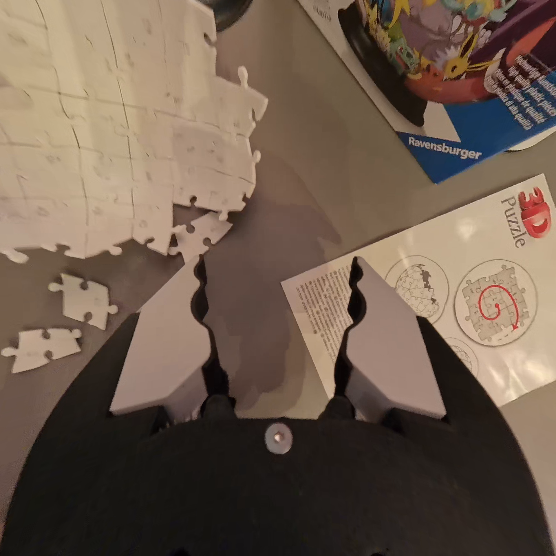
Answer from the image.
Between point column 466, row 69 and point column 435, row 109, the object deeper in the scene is point column 435, row 109.
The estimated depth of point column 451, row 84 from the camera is 118 millimeters.
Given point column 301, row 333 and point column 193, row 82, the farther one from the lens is point column 301, row 333.
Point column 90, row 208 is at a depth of 125 millimeters.
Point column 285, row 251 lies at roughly 162 millimeters from the camera.
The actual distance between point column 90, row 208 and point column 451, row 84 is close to 198 millimeters.
